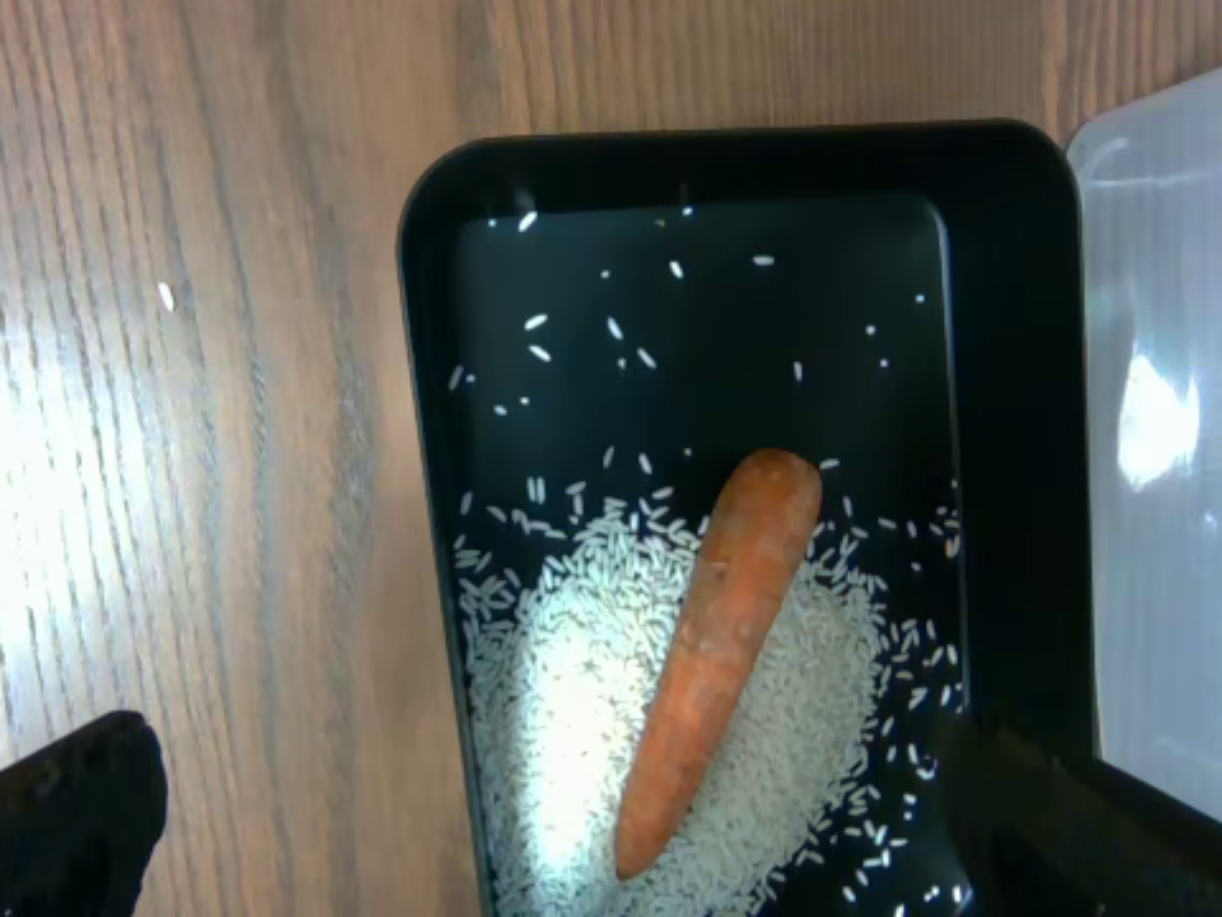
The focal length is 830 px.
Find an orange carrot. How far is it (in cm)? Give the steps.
Location: (716, 650)
Endpoints: (669, 653), (746, 680)
Apparent size = √((746 - 669)² + (680 - 653)²) = 82 px
Actual size ≈ 2.2 cm
Distance from the camera = focal length · actual size / apparent size = 830 · 2.2 / 82 = 22.3 cm
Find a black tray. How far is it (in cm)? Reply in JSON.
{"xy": [436, 380], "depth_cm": 22.3}
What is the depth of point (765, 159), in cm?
21.7
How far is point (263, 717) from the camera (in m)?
0.225
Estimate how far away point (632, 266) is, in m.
0.234
